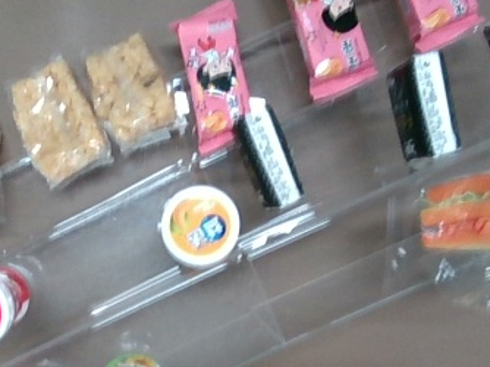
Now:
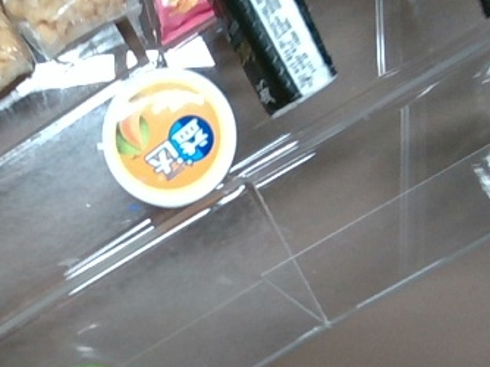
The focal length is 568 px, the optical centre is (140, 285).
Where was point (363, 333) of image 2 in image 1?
[319, 358]
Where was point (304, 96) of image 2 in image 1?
[283, 205]
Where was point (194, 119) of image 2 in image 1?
[216, 216]
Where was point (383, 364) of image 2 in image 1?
out of view
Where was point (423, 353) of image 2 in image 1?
out of view
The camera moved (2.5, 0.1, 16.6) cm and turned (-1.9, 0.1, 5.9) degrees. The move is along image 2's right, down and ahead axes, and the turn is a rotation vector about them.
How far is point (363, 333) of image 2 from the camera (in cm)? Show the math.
Same point in image 1: (319, 358)
Lens distortion: small
With the camera's turn undone = (319, 358) rotated by (1.9, -0.1, -5.9) degrees = (323, 320)
Disparity in x = 323 - 363 = -40 px
Pixels from centre = 323 - 140 = 183 px
Depth = (focal length × move right - pixels from centre × move ahead) / disparity = (568 × 2.5 - 183 × 16.6) / (-40) = (1420 - 3037.8) / (-40) = -1617.8 / (-40) = 40.4 cm
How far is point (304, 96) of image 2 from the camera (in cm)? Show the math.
Same point in image 1: (283, 205)
Lens distortion: small
With the camera's turn undone = (283, 205) rotated by (1.9, -0.1, -5.9) degrees = (273, 171)
Disparity in y = 171 - 96 = 75 px
Pixels from centre = 171 - 285 = -114 px
Depth = (focal length × move down - pixels from centre × move ahead) / disparity = (568 × 0.1 - (-114) × 16.6) / 75 = (56.8 - (-1892.4)) / 75 = 1949.2 / 75 = 26.0 cm
